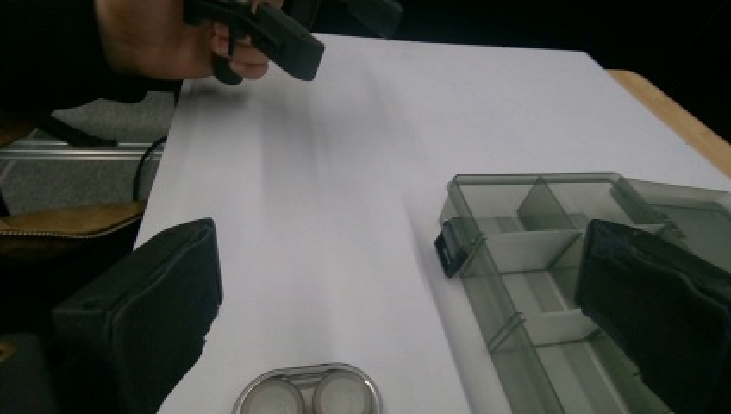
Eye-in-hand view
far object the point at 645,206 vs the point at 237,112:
The point at 237,112.
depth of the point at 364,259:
237 millimeters.
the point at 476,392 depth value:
190 millimeters.
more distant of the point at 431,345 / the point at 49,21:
The point at 49,21.
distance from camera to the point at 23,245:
256 millimeters.
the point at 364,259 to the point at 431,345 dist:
65 millimeters.
